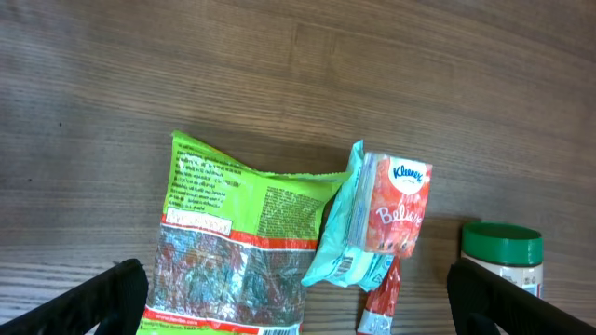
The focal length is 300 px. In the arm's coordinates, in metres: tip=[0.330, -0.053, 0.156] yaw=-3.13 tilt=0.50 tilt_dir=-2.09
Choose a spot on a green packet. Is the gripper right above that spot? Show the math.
Green packet: at (243, 213)
Spot straight below the gripper: (248, 206)
Offset right in the image: about -0.003 m
Offset up in the image: about -0.005 m
Image right, in the arm's axes = (cos(yaw), sin(yaw)) = (cos(-3.13), sin(-3.13)) = (-1.000, -0.012)
Image up, in the arm's axes = (-sin(yaw), cos(yaw)) = (0.012, -1.000)
Move = offset right * image right + offset up * image up = -0.003 * (-1.000, -0.012) + (-0.005) * (0.012, -1.000) = (0.003, 0.005) m
Goal = tip + move = (0.330, -0.053) + (0.003, 0.005) = (0.333, -0.048) m
Length of the move = sqrt(0.003^2 + 0.005^2) = 0.006 m
Lined up (within 0.02 m)? 0.006 < 0.02, so yes
